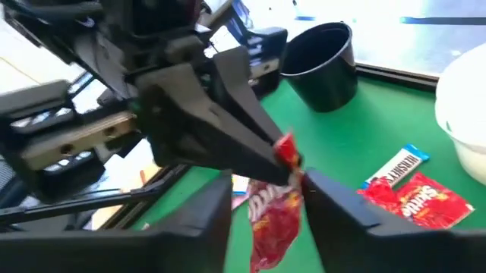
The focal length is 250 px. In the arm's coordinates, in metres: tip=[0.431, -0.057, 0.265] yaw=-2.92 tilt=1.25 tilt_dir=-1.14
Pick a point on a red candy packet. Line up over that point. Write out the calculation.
Red candy packet: at (274, 201)
Spot straight below the gripper: (280, 189)
Error right in the image ≈ -0.006 m
Error up in the image ≈ -0.002 m
Image right, in the arm's axes = (cos(yaw), sin(yaw)) = (cos(-2.92), sin(-2.92)) = (-0.976, -0.220)
Image up, in the arm's axes = (-sin(yaw), cos(yaw)) = (0.220, -0.976)
Move = error right × image right + error up × image up = -0.006 × (-0.976, -0.220) + (-0.002) × (0.220, -0.976) = (0.005, 0.003) m
New position = tip + move = (0.431, -0.057) + (0.005, 0.003) = (0.436, -0.054) m
Distance to move = √(0.005² + 0.003²) = 0.006 m
Already lined up (within 0.02 m)? 0.006 < 0.02, so yes
